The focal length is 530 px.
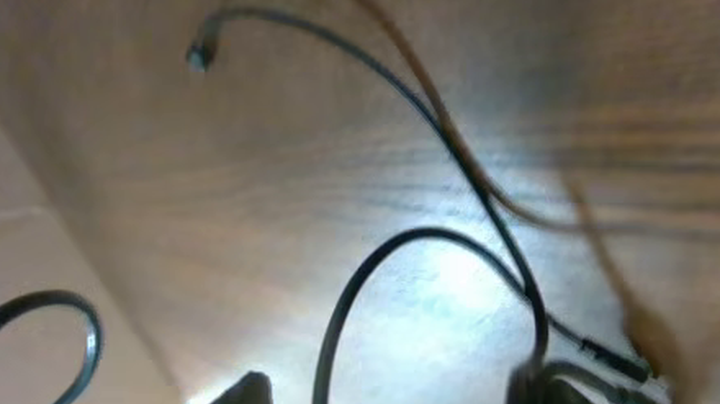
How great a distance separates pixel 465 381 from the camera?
24.0 centimetres

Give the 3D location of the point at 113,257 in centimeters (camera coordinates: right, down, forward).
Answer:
(-29.8, 6.8, 67.6)

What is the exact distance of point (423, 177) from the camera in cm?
19.2

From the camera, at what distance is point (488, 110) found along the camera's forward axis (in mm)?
156

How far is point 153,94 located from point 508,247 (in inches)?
9.89

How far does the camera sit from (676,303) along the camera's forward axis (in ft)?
0.46

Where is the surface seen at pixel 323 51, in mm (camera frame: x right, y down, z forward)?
(-13, -56, 200)

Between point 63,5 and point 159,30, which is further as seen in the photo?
point 63,5

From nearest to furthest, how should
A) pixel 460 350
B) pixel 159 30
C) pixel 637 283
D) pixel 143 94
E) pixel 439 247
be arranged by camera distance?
pixel 637 283
pixel 439 247
pixel 460 350
pixel 159 30
pixel 143 94

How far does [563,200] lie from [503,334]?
0.07 metres

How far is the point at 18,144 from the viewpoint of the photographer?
2.456ft

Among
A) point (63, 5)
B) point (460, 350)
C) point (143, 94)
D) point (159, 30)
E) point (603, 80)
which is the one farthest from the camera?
point (63, 5)

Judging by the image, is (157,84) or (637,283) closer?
(637,283)

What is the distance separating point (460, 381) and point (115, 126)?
324mm

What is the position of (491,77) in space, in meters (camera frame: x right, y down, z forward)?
(0.038, -0.036, 0.150)

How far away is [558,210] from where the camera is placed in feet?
0.51

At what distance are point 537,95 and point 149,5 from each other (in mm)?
223

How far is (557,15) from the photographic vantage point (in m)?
0.13

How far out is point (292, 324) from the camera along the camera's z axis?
359mm

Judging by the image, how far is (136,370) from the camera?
34.49 inches

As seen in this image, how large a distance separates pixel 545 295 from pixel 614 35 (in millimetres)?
91

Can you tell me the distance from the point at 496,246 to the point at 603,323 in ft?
0.14

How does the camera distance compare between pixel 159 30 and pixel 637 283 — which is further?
pixel 159 30
